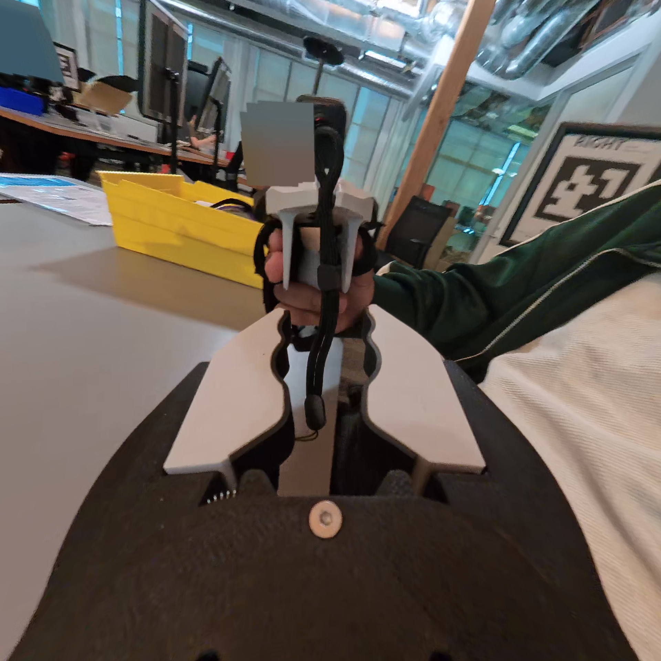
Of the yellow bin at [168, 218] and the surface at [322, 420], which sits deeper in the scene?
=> Comparing the surface at [322, 420] and the yellow bin at [168, 218], the more distant object is the yellow bin at [168, 218].
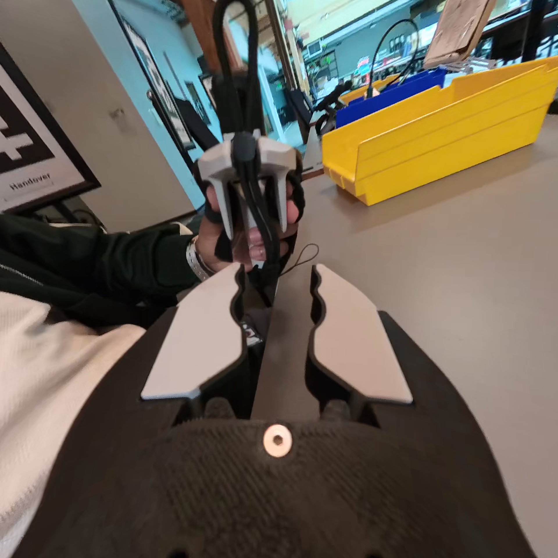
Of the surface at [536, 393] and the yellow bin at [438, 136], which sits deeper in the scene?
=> Comparing the yellow bin at [438, 136] and the surface at [536, 393], the more distant object is the yellow bin at [438, 136].
